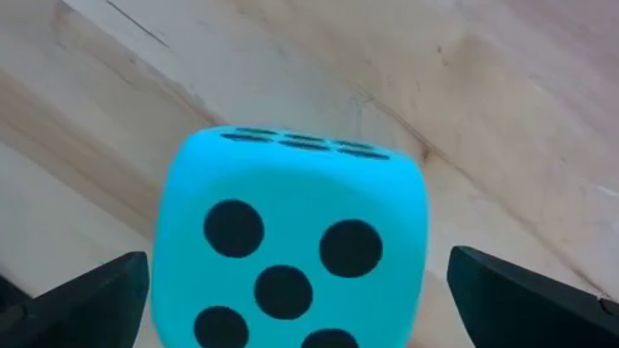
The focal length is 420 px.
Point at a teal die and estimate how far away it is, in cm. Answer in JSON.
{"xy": [289, 250], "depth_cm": 11.4}
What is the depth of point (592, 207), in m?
0.179
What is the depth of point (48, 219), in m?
0.214
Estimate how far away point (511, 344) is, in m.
0.085
